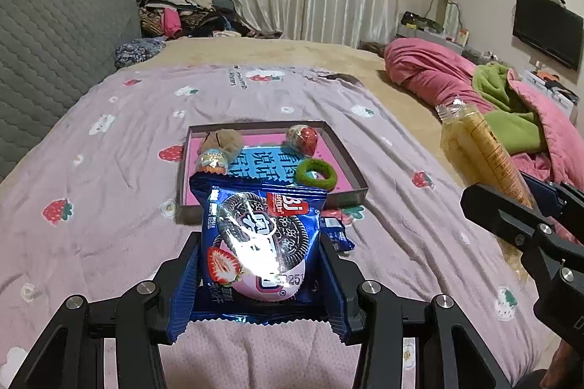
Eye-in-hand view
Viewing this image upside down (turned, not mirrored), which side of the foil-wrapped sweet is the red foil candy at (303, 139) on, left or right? Left.
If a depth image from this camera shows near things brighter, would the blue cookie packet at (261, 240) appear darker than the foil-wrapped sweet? No.
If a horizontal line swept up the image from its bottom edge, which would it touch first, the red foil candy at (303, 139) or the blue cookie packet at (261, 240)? The blue cookie packet.
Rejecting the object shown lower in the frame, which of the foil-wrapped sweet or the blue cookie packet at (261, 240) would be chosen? The foil-wrapped sweet.
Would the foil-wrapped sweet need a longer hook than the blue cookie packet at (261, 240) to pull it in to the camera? Yes.
